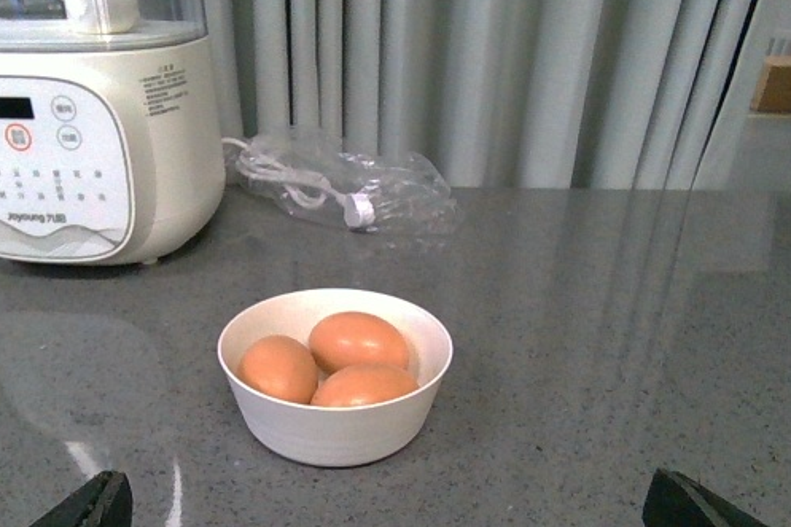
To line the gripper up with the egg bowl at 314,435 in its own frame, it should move 13 millimetres left and 106 millimetres down.
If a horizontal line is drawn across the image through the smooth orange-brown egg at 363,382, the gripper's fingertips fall below it.
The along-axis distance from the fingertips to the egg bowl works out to 149 millimetres.
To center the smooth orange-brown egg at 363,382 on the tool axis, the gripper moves 9 millimetres right and 90 millimetres down.
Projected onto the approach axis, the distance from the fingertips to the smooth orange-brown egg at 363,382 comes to 168 millimetres.
